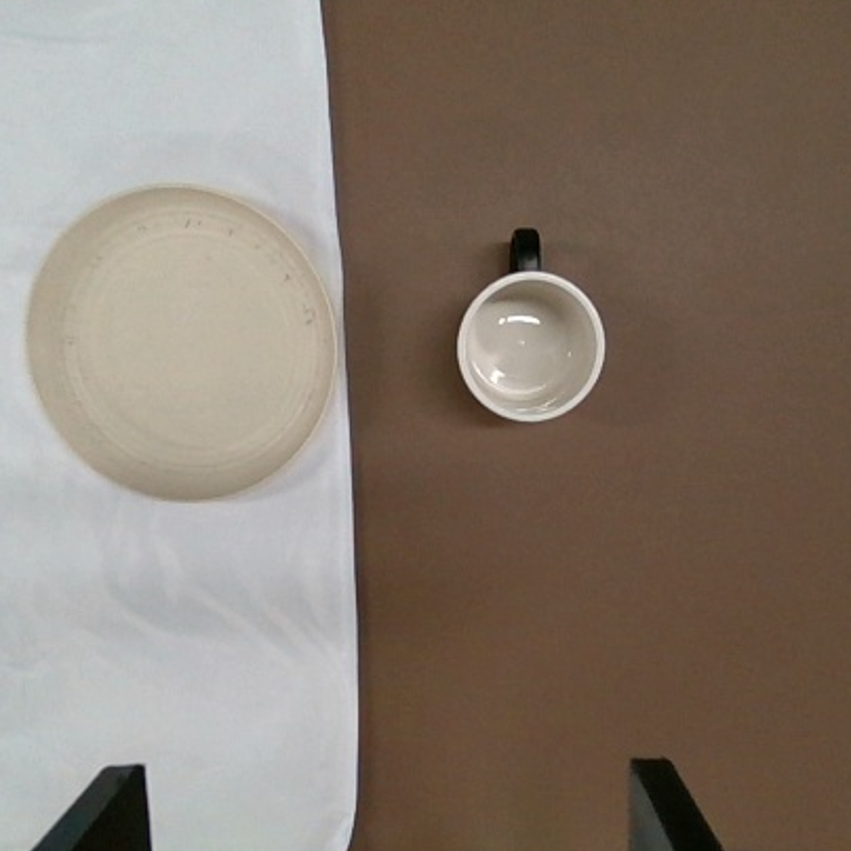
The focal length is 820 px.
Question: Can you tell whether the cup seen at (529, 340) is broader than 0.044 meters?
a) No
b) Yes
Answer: b

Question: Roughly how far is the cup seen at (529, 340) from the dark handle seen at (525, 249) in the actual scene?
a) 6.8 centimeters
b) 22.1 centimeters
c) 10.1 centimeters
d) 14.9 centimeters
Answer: a

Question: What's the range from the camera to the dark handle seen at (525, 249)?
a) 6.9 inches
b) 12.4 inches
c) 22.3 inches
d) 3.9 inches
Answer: c

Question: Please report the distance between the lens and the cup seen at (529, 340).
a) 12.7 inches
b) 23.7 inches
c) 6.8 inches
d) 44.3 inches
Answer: b

